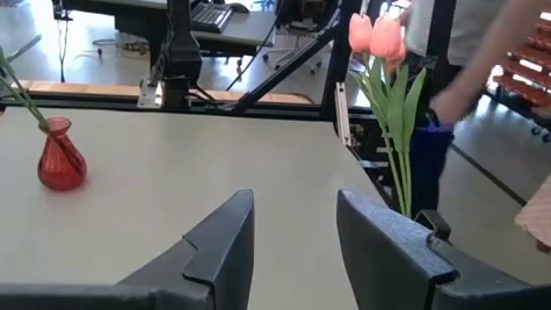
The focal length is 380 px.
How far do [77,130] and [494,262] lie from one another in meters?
1.930

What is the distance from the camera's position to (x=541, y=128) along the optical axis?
338.5cm

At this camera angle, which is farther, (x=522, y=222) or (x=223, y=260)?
(x=522, y=222)

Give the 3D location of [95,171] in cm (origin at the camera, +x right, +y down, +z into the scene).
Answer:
(-29.7, 2.7, 60.8)

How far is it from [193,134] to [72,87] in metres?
0.351

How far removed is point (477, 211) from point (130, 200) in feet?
7.180

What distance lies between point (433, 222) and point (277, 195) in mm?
238

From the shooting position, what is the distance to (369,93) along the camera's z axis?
461mm

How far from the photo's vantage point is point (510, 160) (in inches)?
112.67

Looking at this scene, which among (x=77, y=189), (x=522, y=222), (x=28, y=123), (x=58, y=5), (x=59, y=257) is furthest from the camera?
(x=522, y=222)

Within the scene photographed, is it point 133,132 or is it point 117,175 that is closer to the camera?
point 117,175

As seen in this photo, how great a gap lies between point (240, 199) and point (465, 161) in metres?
3.003

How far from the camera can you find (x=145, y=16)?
4.040ft

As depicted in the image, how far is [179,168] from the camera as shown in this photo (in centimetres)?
65.0

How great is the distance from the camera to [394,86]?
1.413ft

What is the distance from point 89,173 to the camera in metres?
0.600

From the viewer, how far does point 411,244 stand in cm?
7.3

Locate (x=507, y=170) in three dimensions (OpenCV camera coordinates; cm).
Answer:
(164.8, 10.7, 271.8)

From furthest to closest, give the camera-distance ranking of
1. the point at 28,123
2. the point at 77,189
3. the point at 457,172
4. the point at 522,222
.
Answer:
1. the point at 457,172
2. the point at 522,222
3. the point at 28,123
4. the point at 77,189

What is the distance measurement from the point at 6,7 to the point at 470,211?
17.464ft

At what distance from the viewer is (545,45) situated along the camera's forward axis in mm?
3460

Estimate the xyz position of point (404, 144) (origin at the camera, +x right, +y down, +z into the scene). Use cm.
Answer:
(14.9, -1.2, 44.2)

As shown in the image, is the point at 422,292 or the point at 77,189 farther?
the point at 77,189
